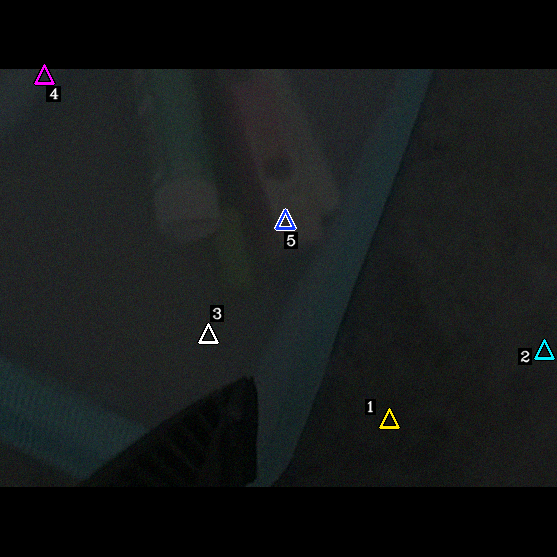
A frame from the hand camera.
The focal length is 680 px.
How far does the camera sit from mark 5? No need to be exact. 0.23 meters.
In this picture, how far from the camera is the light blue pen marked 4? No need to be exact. 0.22 meters.
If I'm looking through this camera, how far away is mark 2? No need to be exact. 0.25 meters.
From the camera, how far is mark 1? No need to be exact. 0.22 meters.
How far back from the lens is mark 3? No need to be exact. 0.21 meters.
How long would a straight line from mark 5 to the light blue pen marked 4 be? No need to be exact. 0.09 meters.
